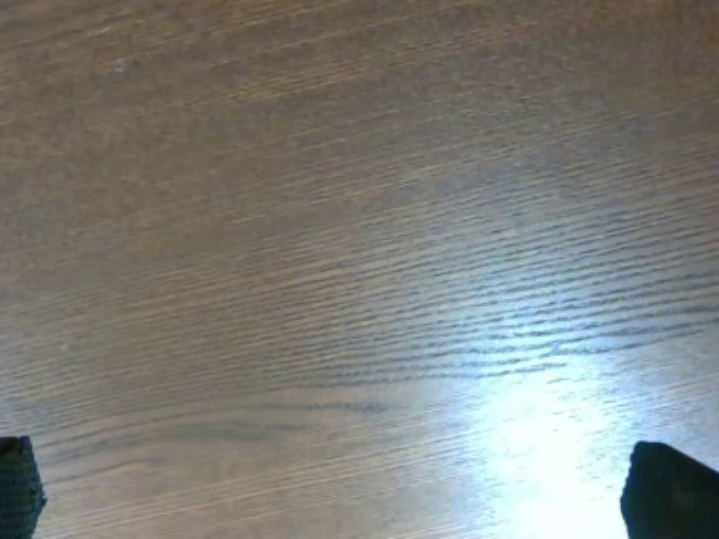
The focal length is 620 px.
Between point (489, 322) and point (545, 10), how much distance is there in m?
0.117

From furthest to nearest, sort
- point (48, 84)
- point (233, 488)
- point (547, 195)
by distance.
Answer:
1. point (233, 488)
2. point (547, 195)
3. point (48, 84)

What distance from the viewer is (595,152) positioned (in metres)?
0.228

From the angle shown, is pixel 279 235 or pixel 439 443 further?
pixel 439 443

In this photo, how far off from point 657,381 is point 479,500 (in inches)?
3.65

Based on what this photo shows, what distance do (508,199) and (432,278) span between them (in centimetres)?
4.1

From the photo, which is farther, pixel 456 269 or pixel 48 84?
pixel 456 269

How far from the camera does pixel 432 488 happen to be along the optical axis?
0.911ft

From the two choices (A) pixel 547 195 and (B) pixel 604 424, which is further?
(B) pixel 604 424

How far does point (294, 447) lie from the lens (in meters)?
0.263

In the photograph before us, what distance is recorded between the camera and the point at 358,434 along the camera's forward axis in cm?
26.3

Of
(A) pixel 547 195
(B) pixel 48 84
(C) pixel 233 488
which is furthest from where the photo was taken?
(C) pixel 233 488

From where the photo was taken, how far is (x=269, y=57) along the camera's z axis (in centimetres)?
20.5

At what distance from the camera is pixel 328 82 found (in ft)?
0.688

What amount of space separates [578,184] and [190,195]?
14.4cm

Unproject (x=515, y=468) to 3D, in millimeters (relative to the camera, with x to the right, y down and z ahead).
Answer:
(68, 87, 277)

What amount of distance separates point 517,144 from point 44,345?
0.644 ft

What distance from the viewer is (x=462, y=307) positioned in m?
0.246

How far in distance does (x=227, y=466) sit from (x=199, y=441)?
0.67 inches

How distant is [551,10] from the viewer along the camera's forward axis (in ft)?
0.684

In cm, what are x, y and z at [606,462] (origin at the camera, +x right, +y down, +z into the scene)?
(10.9, 8.5, 28.1)

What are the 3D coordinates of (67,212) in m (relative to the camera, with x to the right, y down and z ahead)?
(-0.107, -0.021, 0.217)

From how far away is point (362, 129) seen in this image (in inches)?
8.54
